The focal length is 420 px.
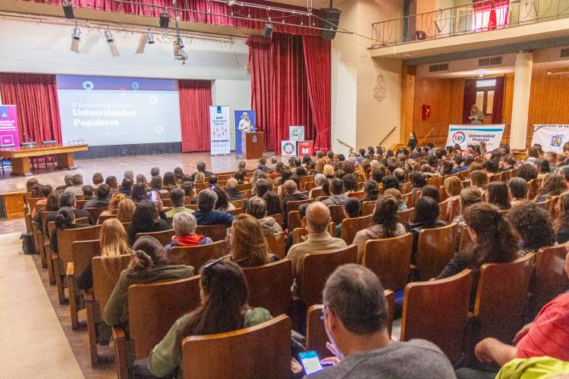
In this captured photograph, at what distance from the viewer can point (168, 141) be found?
15633 mm

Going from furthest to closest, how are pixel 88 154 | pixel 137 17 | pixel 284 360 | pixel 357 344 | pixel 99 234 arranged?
pixel 88 154 > pixel 137 17 > pixel 99 234 > pixel 284 360 > pixel 357 344

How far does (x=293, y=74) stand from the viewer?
1484cm

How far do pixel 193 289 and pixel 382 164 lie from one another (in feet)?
20.7

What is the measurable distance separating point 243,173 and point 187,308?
4.30 metres

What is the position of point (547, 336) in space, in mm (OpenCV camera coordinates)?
(929, 519, 1469)

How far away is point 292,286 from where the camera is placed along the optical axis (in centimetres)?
277

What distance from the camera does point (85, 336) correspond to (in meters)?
3.28

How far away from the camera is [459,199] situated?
412cm

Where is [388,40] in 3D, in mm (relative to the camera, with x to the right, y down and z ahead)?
(3405, -4902, 13672)

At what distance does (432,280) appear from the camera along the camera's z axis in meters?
2.09

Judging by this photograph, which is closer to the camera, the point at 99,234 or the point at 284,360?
the point at 284,360

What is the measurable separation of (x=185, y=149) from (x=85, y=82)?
4242 millimetres

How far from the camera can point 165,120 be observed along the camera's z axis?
50.4 ft

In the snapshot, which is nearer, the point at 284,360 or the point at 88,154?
the point at 284,360

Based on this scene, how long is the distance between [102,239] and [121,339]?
753 millimetres

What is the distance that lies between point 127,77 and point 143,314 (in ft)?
43.8

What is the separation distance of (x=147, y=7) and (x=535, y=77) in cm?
1341

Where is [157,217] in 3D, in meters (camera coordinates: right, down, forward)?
(-1.11, 0.24, 3.63)

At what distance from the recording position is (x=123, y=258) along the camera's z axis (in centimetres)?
273

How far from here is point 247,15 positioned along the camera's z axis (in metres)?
11.8

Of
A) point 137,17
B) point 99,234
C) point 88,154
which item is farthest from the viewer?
point 88,154
